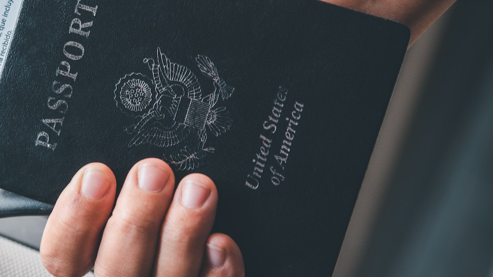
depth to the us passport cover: 12.8 inches
